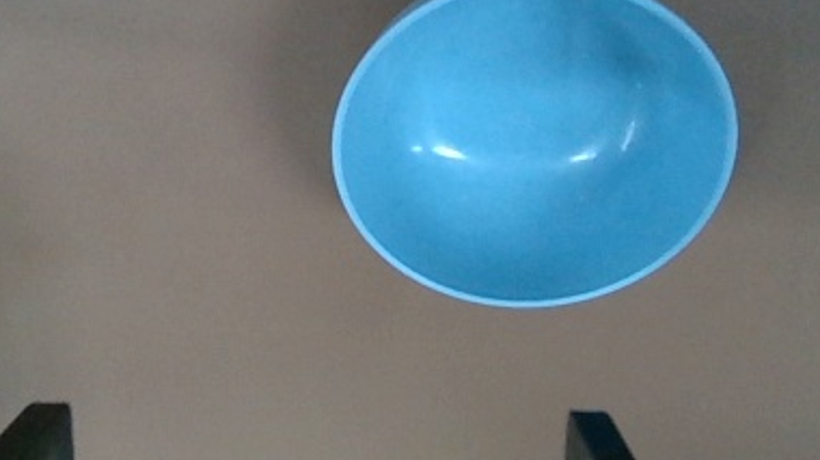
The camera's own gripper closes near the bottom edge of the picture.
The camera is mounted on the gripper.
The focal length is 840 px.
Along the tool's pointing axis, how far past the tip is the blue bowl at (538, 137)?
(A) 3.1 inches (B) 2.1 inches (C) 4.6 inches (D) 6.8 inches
D
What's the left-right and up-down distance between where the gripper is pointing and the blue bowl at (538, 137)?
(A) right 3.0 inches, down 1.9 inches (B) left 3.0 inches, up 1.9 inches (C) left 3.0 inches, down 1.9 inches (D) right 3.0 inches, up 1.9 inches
D
